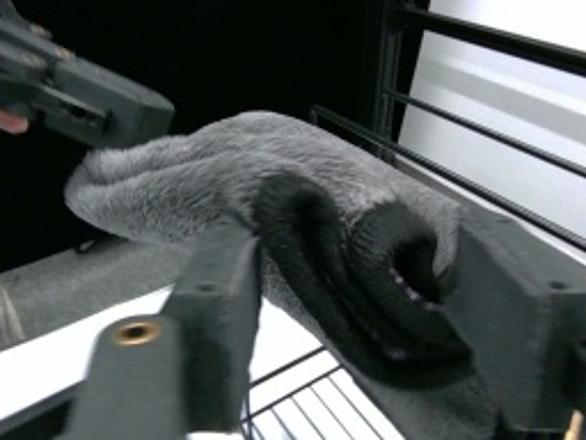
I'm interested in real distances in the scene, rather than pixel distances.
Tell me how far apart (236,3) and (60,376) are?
42.77 inches

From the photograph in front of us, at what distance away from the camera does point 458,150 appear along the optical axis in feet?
5.394

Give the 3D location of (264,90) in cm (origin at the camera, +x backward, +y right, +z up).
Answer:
(-145.8, -8.1, 37.9)

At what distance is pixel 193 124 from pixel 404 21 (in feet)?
2.069

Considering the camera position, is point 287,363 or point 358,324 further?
point 287,363

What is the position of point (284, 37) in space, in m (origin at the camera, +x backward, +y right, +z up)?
(-1.399, -0.020, 0.515)

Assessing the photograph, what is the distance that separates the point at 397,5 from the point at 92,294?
45.84 inches

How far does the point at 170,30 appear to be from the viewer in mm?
1228

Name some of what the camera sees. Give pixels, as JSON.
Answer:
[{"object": "cloth", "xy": [211, 163]}]

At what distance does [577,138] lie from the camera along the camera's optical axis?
128.9cm

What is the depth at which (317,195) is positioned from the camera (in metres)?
0.136

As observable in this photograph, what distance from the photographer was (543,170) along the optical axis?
1.404 meters

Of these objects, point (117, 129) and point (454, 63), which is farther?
point (454, 63)

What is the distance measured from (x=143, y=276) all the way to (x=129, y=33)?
70.0 cm

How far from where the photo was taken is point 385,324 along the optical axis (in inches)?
5.23

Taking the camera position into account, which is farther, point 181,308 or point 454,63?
point 454,63

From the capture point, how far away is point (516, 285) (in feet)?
0.250

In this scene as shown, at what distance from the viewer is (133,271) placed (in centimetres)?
153.8
